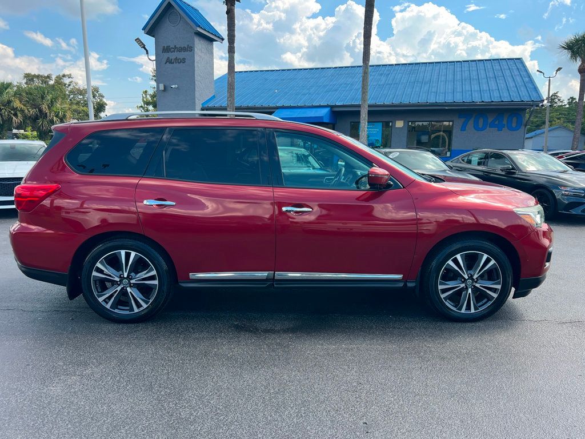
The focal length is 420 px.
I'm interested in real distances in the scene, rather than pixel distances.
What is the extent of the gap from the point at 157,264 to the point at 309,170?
60.8 inches

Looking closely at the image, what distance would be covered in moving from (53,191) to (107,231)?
23.3 inches

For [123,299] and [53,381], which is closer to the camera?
[53,381]

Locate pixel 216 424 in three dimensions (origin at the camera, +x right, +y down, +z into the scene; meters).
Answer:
(-0.44, 1.18, 2.42)

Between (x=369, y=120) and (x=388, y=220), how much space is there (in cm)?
1741

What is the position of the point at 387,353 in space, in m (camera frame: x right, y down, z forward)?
(0.73, 1.03, 3.23)

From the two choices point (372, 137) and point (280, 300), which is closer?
point (280, 300)

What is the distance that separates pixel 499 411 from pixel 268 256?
1979 mm

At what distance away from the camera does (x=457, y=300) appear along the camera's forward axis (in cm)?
380

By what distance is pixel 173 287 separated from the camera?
376 centimetres

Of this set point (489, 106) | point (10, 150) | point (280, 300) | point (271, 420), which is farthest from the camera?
point (489, 106)

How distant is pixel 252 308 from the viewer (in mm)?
4109

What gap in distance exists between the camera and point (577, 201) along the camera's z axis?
8.46 meters

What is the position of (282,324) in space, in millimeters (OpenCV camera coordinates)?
(-89, 936, 3748)

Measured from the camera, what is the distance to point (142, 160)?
371 cm

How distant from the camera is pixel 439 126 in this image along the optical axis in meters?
19.0

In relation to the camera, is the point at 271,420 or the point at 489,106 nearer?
the point at 271,420

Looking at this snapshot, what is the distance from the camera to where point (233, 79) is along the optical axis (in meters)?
16.5

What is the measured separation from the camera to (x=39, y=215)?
3.62 m

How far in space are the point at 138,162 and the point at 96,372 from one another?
175 cm

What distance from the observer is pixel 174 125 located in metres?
3.75

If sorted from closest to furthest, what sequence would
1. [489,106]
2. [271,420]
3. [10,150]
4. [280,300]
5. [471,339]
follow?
[271,420]
[471,339]
[280,300]
[10,150]
[489,106]

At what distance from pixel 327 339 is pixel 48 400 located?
200 cm
